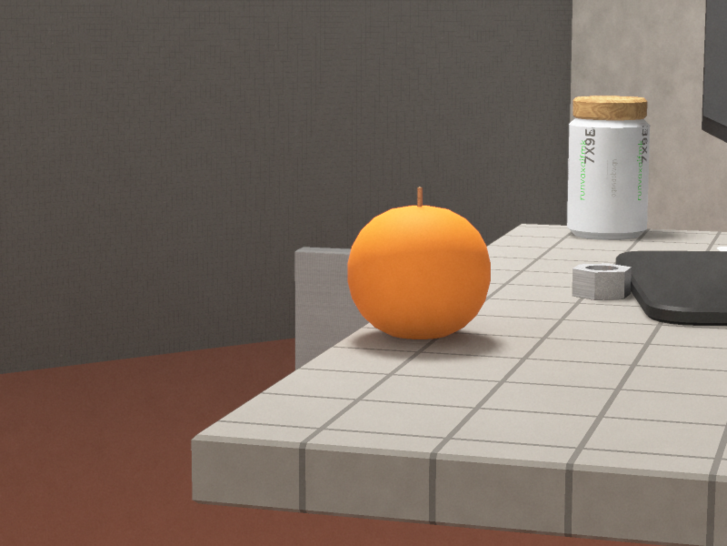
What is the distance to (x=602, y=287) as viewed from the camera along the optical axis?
1.028 meters

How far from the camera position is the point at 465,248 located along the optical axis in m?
0.883

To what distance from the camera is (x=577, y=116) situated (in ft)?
4.207

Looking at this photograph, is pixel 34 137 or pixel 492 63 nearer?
pixel 34 137

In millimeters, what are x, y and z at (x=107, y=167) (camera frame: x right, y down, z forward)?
(-658, -270, 4408)

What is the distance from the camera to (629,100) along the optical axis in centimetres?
126.7

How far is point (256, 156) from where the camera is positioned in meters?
4.642

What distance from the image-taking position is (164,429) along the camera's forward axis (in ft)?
12.405

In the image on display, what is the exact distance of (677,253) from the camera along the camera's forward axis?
1148mm

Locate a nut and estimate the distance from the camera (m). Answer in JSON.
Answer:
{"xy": [601, 281], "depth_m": 1.027}

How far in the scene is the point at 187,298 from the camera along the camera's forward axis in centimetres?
458.6

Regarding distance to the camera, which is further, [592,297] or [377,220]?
[592,297]

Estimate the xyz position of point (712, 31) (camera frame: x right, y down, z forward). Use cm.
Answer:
(25.5, -17.6, 125.3)

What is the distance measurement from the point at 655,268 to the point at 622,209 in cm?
19.7

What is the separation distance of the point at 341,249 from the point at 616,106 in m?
2.855

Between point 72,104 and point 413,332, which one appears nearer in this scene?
point 413,332

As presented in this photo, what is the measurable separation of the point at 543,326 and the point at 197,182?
3658 millimetres

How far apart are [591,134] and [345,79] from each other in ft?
11.572
